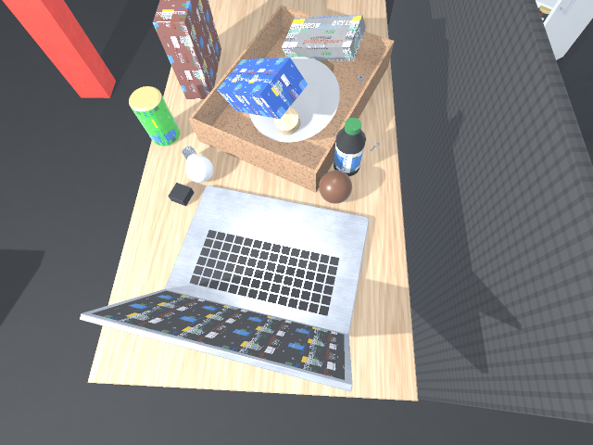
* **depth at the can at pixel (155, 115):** 29 inches
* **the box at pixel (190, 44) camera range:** 29 inches
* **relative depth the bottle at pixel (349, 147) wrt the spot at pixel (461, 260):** -7 inches
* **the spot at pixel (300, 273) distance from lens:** 26 inches
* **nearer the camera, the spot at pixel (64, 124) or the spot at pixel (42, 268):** the spot at pixel (42, 268)
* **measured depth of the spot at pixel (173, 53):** 29 inches
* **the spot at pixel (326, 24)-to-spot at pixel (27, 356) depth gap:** 23 inches
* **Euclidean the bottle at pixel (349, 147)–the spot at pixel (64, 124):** 71 inches
